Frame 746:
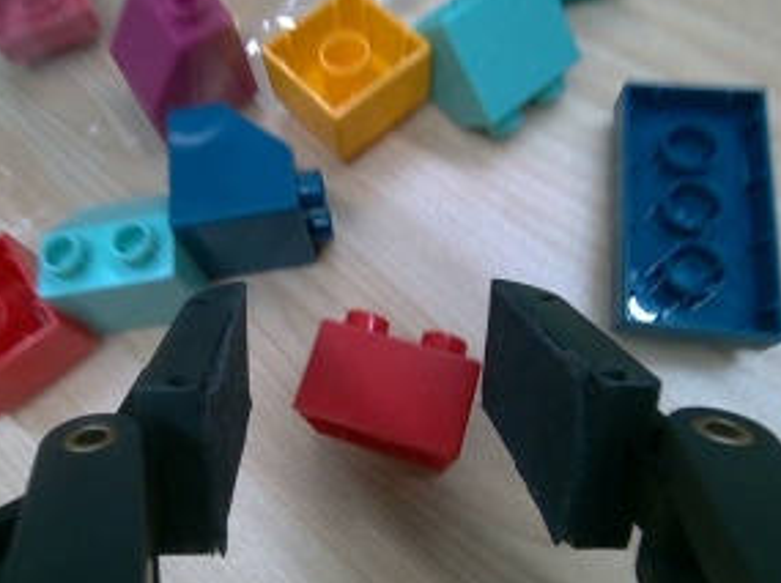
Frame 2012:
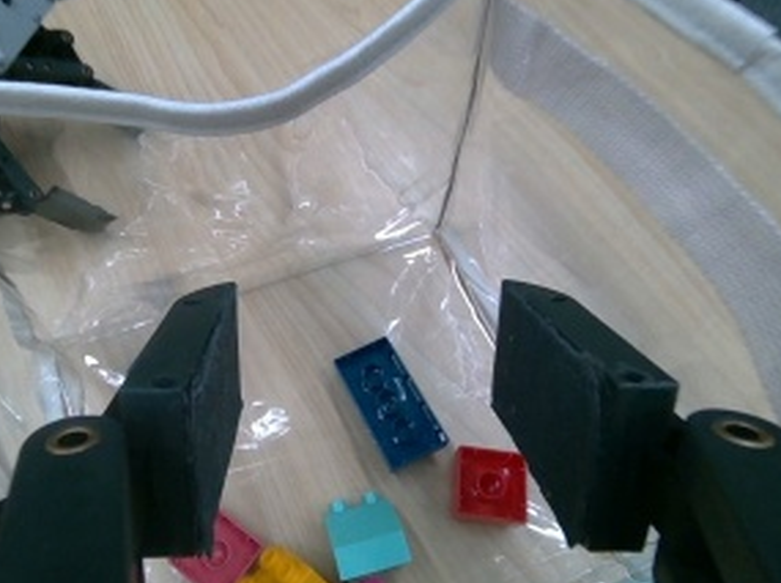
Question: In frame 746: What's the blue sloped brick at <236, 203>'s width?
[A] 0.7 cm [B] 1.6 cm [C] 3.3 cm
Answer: C

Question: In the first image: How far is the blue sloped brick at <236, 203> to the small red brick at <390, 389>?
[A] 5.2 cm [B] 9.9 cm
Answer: A

